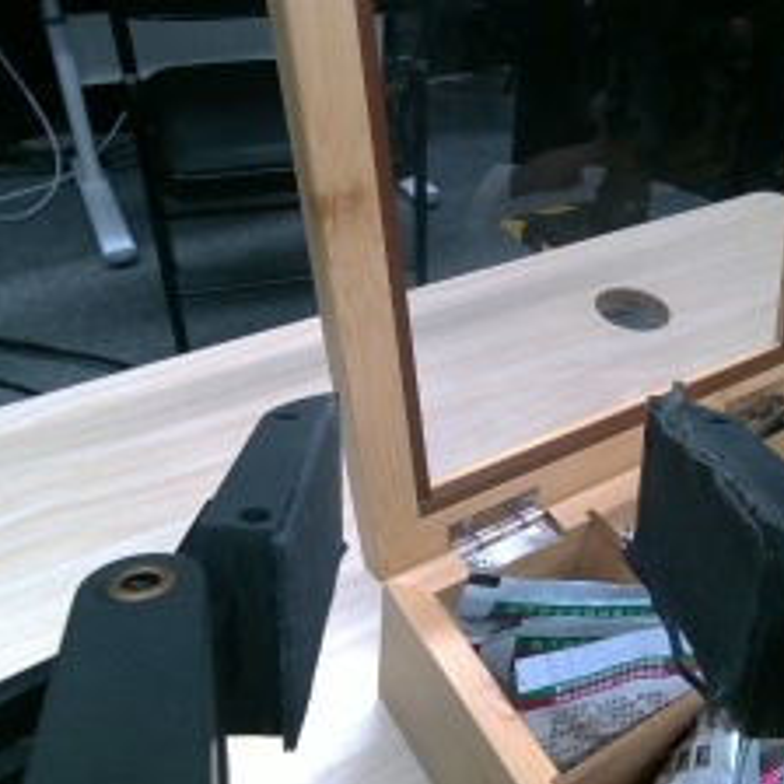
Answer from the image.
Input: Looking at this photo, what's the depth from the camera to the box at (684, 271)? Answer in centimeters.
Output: 28.6 centimeters
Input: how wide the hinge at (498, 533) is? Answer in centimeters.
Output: 1.9 centimeters
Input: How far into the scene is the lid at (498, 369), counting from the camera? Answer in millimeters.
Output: 255 millimeters
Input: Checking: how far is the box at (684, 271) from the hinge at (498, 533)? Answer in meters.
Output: 0.122 meters
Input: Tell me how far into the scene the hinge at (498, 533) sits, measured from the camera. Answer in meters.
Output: 0.264 meters
